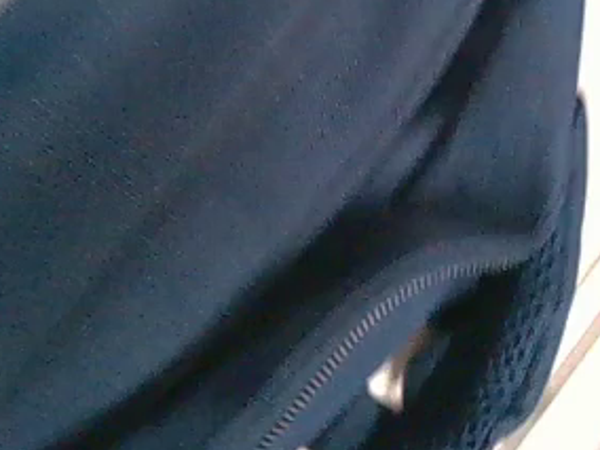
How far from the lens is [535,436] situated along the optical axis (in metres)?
0.268

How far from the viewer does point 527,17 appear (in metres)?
0.179

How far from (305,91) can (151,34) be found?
34 mm

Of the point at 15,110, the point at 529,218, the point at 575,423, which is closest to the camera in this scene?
the point at 15,110

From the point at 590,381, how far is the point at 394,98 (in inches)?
5.76

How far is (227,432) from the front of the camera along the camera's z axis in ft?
0.565

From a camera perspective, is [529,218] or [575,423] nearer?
[529,218]

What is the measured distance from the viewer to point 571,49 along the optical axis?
0.185m

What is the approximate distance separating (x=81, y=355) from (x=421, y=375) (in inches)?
4.25

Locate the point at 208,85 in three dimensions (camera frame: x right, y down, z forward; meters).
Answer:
(-0.017, -0.026, 0.155)

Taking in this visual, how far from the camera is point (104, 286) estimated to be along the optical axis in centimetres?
15.8

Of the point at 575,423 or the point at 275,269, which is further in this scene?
the point at 575,423

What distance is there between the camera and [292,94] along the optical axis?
0.165 m

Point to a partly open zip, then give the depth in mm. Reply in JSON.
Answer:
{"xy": [358, 339], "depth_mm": 175}

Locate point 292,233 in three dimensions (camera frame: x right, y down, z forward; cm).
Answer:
(-0.1, 0.1, 17.2)

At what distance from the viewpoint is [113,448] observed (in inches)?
6.67

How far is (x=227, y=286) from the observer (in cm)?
16.9

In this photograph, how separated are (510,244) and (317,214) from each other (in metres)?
0.045
